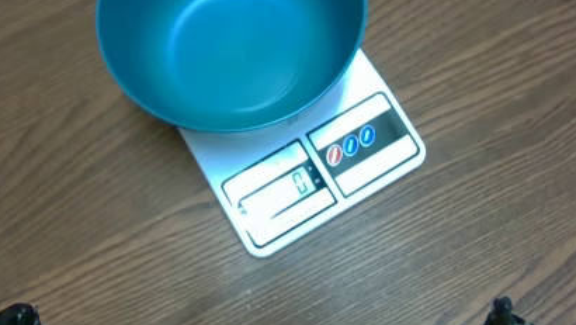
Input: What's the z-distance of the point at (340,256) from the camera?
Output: 0.339 m
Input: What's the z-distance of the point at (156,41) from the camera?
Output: 0.331 m
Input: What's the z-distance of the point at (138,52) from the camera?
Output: 0.313 m
